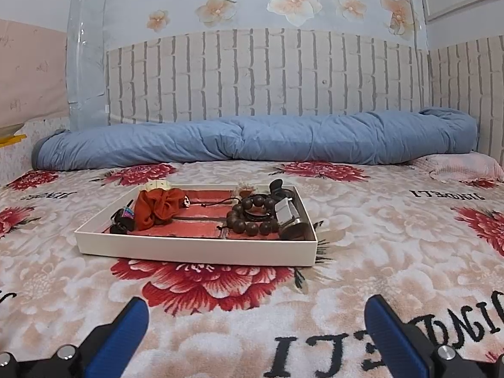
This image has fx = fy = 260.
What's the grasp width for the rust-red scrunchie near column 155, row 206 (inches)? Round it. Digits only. 2
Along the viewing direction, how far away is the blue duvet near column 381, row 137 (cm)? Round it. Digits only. 84
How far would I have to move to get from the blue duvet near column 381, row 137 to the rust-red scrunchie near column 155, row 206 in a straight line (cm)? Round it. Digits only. 81
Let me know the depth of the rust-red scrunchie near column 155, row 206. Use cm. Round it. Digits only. 39
